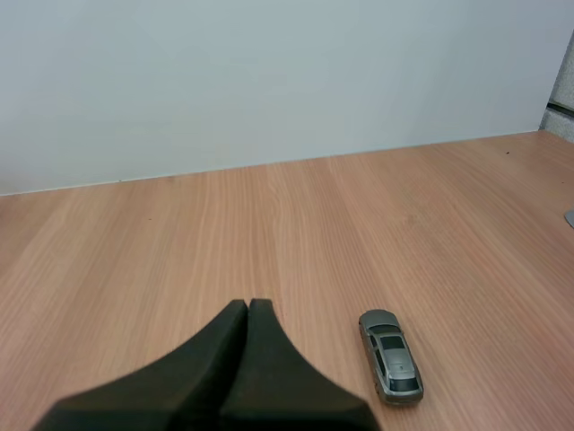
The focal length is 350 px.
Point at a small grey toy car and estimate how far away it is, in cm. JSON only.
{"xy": [397, 377], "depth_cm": 20.6}
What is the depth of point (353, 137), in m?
0.484
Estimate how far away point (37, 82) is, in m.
0.393
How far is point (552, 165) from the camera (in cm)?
42.9
